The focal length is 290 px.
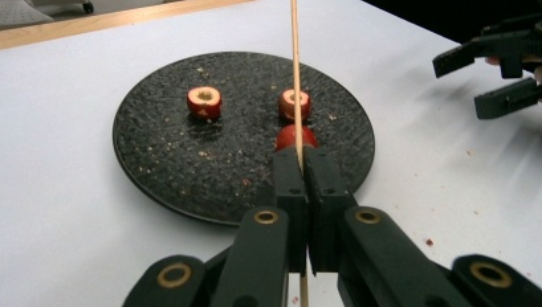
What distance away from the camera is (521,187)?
251 millimetres

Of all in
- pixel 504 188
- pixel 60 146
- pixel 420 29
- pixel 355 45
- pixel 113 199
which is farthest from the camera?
pixel 420 29

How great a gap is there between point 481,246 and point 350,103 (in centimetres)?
15.2

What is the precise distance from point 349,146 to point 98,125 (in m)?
0.212

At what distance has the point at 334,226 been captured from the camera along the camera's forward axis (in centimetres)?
7.7

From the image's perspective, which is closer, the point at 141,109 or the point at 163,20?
the point at 141,109

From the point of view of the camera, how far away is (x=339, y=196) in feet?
0.250

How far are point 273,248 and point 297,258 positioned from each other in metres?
0.022

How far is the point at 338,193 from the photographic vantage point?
77 mm

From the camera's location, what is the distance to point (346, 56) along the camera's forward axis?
0.383 metres

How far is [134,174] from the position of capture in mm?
185

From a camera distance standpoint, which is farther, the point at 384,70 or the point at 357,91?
the point at 384,70

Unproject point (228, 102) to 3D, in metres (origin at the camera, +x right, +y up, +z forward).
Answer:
(-0.039, 0.047, 0.268)

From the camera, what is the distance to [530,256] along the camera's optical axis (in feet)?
0.672

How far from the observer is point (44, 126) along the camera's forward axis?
235 mm

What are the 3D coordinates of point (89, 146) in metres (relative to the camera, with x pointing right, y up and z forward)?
(-0.144, 0.006, 0.227)

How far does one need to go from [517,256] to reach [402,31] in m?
0.375
